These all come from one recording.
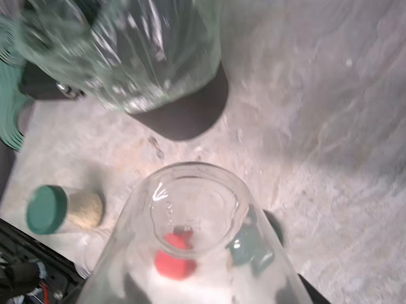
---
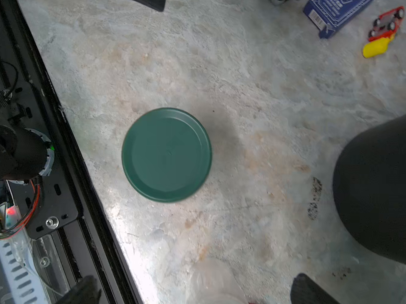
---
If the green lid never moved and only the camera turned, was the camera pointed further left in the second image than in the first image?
Yes.

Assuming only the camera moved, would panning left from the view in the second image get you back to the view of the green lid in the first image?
No.

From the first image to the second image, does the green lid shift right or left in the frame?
Right.

